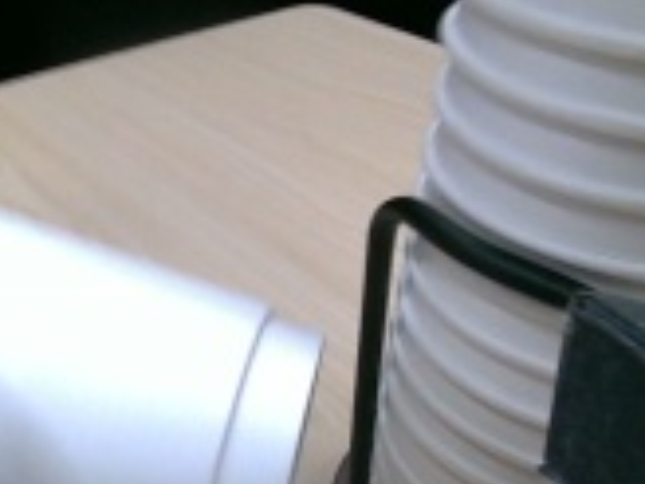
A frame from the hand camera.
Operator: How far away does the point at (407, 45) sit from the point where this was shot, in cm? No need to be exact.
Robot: I'd estimate 65 centimetres.
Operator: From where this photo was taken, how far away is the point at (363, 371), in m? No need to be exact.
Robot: I'd say 0.23 metres.
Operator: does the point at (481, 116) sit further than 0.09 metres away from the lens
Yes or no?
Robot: Yes.
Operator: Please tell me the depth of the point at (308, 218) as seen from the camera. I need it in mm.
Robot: About 434 millimetres from the camera.
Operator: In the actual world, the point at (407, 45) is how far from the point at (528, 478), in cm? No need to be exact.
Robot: I'd say 49 centimetres.
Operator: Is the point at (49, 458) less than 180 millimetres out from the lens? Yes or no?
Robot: Yes.
